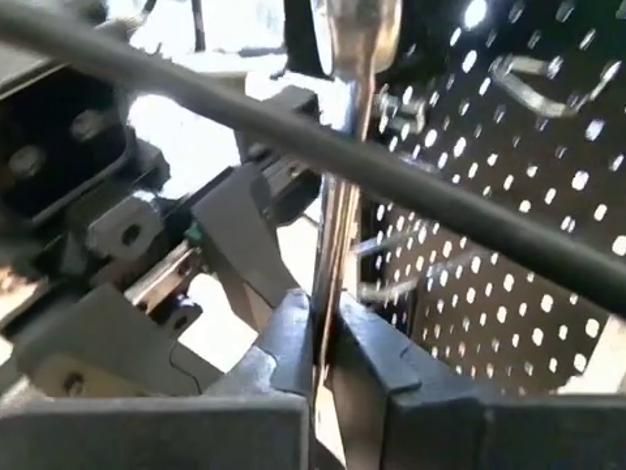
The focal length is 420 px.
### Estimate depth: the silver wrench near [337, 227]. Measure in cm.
8.3 cm

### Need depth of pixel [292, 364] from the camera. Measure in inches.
2.6 in

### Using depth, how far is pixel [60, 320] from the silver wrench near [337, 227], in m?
0.078 m

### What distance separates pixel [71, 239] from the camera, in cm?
12.1 cm

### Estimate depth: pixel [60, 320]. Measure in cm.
10.5 cm

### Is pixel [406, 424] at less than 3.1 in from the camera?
yes

